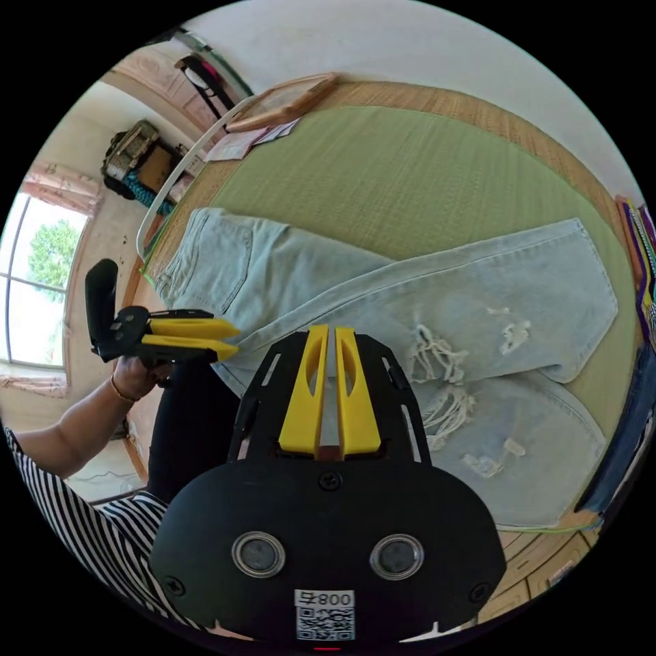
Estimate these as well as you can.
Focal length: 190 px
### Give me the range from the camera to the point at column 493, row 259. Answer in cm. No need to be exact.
19 centimeters

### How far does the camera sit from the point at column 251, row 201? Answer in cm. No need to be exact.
36 centimeters

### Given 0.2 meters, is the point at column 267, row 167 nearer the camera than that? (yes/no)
No

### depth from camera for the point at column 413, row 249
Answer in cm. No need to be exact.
24 centimeters

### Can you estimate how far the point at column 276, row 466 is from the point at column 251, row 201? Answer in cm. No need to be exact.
49 centimeters

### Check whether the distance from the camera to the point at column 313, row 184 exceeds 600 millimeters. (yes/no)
No

